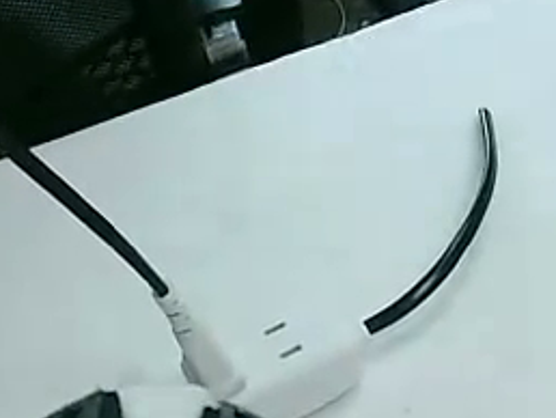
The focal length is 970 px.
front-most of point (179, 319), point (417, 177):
point (179, 319)
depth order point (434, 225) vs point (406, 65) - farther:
point (406, 65)
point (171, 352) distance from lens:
32.2 centimetres
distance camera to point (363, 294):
32.0 centimetres
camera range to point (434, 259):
32.4 centimetres
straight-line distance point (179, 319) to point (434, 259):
10.3 centimetres
